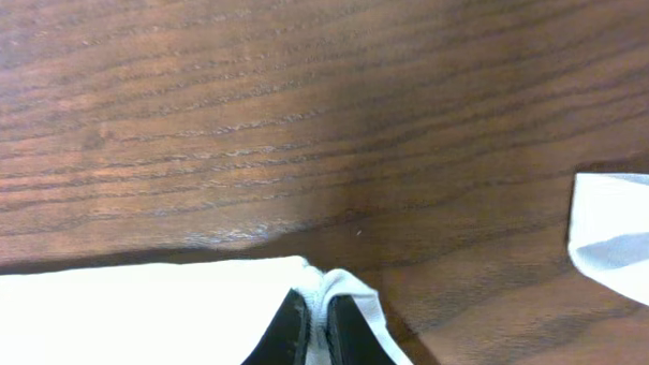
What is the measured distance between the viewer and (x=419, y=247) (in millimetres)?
121

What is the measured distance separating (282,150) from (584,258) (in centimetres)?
10.4

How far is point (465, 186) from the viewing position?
0.120 metres

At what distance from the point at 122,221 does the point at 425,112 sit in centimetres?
12.1

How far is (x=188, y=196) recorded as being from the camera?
13.0 cm

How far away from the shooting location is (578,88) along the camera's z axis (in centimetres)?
11.8

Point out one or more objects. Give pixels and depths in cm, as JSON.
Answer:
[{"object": "white hem", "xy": [137, 312], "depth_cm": 12.7}]

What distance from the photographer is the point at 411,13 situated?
125 mm

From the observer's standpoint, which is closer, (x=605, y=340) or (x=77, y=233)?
(x=605, y=340)

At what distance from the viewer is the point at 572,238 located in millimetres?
114

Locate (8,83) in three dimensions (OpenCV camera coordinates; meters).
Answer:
(-0.132, -0.041, 0.140)

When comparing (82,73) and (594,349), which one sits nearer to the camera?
(594,349)

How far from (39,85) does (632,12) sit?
0.725 ft

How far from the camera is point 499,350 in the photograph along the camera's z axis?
0.383ft

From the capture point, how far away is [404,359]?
11.9 cm

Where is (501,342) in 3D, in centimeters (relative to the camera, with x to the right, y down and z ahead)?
(5.9, 5.4, 11.7)

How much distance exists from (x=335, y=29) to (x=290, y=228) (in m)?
0.074
